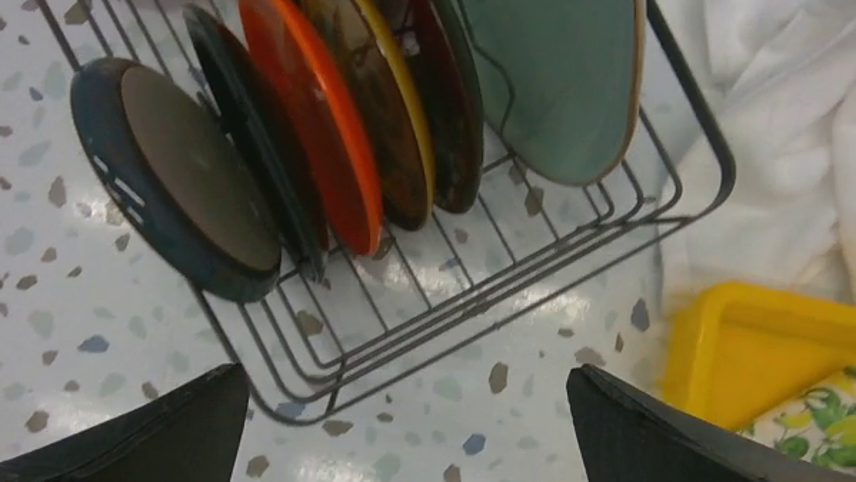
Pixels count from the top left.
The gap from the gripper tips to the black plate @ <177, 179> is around 17 cm.
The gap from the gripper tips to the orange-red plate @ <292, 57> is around 16 cm.
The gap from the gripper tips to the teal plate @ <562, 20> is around 18 cm.
